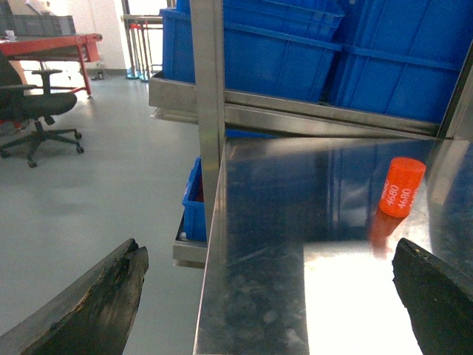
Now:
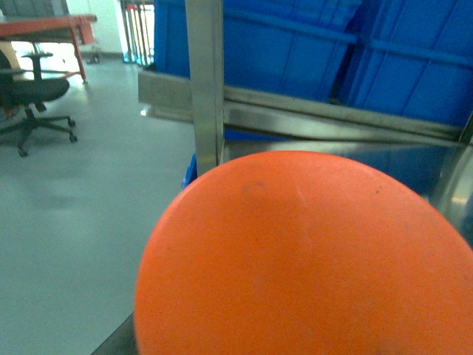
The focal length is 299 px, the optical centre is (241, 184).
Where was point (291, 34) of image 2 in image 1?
[283, 43]
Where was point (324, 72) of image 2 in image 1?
[314, 76]
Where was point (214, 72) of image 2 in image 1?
[216, 76]
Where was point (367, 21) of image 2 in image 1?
[351, 31]
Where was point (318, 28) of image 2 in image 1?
[307, 38]
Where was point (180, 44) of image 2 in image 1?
[186, 54]
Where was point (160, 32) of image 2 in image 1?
[167, 44]
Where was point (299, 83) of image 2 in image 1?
[292, 87]
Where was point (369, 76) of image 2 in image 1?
[354, 79]
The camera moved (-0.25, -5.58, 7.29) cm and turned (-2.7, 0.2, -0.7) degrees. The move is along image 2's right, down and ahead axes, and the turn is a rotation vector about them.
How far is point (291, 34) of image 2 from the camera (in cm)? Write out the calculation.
Same point in image 1: (283, 43)
Lens distortion: small
With the camera's turn undone = (283, 43) rotated by (2.7, -0.2, 0.7) degrees = (285, 26)
Disparity in y = 26 − 34 = -8 px, too small to triangulate
Depth by eye ≈ 68.4 cm
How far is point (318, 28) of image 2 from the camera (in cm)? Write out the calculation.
Same point in image 1: (307, 38)
Lens distortion: small
With the camera's turn undone = (307, 38) rotated by (2.7, -0.2, 0.7) degrees = (309, 21)
Disparity in x = 309 − 318 = -9 px, too small to triangulate
Depth by eye ≈ 68.1 cm
